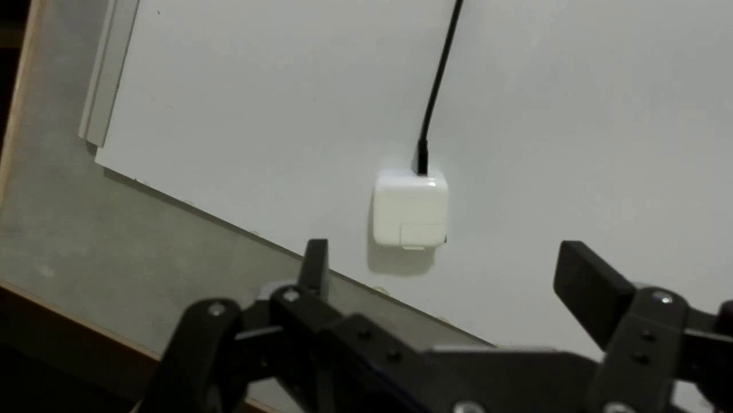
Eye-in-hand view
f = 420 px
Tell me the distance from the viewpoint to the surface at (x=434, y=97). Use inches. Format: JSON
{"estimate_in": 10.1}
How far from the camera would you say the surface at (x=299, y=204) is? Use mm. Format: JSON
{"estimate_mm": 292}
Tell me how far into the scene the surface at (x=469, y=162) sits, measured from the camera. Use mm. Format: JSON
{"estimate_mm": 274}
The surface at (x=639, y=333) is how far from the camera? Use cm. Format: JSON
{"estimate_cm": 9.3}
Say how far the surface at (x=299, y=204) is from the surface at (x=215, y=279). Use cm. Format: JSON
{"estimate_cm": 9.7}
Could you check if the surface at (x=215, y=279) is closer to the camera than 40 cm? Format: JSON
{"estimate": true}
